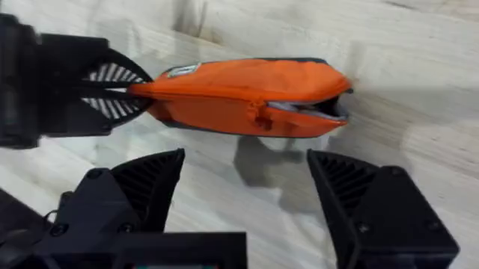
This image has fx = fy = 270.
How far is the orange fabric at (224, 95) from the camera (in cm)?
26.0
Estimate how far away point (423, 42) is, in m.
0.270
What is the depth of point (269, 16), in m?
0.320
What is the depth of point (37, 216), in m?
0.475
